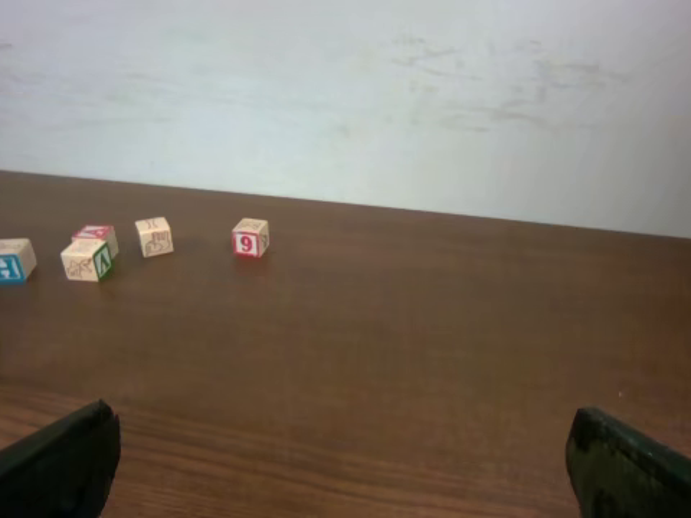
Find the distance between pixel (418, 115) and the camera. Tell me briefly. From the viewpoint of this photo, pixel (418, 115) is 56.5 centimeters away.
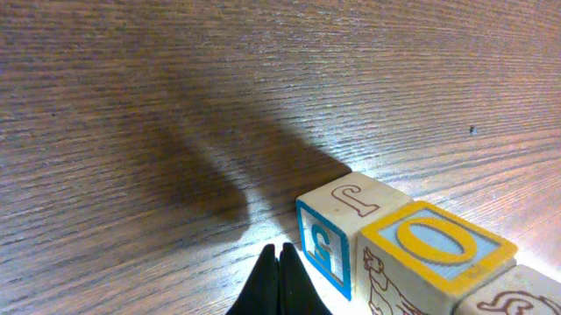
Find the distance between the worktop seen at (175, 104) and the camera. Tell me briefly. From the viewpoint of this photo, the worktop seen at (175, 104) is 7.9 centimeters away.
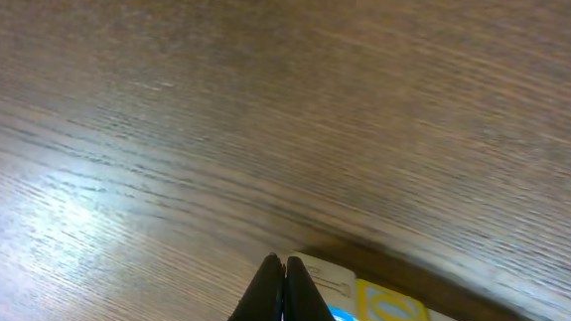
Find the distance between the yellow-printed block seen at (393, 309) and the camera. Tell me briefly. From the viewpoint of this photo, the yellow-printed block seen at (393, 309) is 13.2 centimeters away.
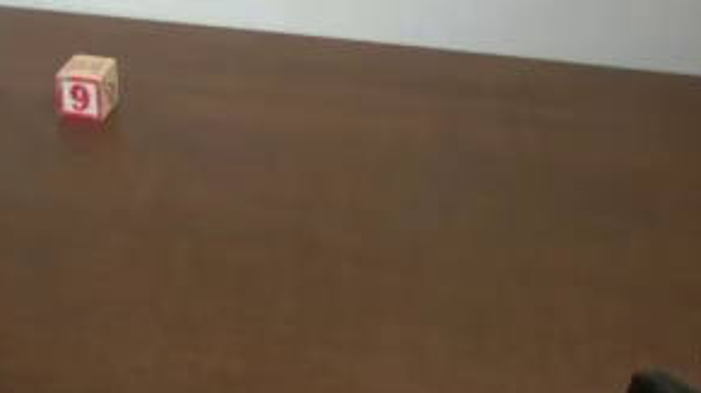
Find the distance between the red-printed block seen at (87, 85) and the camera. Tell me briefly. From the viewpoint of this photo, the red-printed block seen at (87, 85) is 46.5 centimeters away.
